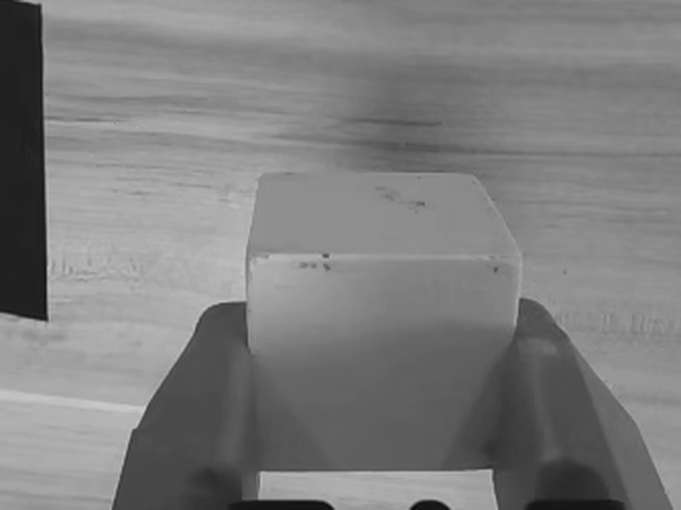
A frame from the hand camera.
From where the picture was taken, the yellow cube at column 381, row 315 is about 12 centimetres away.
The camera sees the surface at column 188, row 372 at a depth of 12 centimetres.
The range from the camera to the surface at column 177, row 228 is 26 centimetres.
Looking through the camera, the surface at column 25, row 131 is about 25 centimetres away.
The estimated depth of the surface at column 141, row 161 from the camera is 25 centimetres.
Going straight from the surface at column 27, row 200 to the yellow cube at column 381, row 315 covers 18 centimetres.
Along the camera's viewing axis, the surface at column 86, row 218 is 26 centimetres out.
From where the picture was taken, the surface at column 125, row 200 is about 26 centimetres away.
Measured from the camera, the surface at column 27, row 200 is 26 centimetres away.
